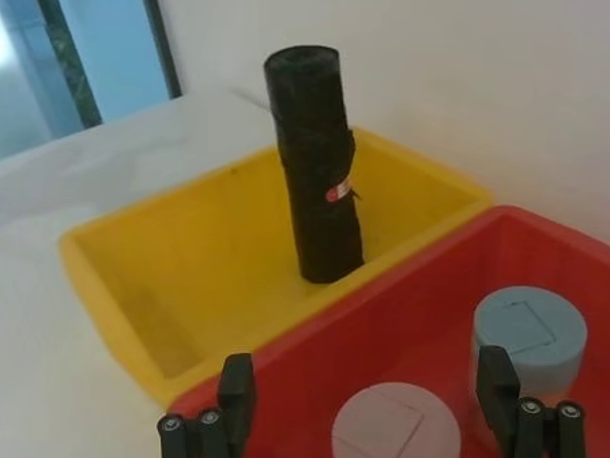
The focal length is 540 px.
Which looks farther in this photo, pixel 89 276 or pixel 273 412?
pixel 89 276

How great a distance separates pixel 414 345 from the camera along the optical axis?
0.296 meters

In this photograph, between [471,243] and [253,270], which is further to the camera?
[253,270]

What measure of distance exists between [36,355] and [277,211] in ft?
0.644

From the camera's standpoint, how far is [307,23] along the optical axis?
0.490 meters

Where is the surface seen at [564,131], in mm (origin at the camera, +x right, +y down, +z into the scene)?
(150, -56, 302)

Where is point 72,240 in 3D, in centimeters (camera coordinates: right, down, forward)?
(-14.6, 0.8, 34.6)

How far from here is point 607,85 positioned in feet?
0.878

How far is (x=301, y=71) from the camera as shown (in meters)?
0.281

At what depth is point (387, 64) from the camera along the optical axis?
417 mm

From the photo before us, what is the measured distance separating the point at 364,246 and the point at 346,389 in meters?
0.142

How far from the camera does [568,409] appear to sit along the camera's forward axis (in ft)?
0.455

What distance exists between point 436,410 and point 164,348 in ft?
0.730

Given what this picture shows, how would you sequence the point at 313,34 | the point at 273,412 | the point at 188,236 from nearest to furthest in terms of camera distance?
the point at 273,412 → the point at 188,236 → the point at 313,34

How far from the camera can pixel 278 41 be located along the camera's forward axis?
0.547 metres

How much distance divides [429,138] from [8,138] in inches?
57.28

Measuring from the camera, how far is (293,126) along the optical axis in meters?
0.299

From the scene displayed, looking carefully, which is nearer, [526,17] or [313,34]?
[526,17]

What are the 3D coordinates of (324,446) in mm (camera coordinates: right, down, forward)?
(10, 109, 265)

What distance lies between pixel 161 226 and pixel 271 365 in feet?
0.550

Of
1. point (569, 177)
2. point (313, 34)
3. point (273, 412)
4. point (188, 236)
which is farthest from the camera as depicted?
point (313, 34)

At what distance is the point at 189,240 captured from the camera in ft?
1.251

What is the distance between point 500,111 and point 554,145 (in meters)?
0.043
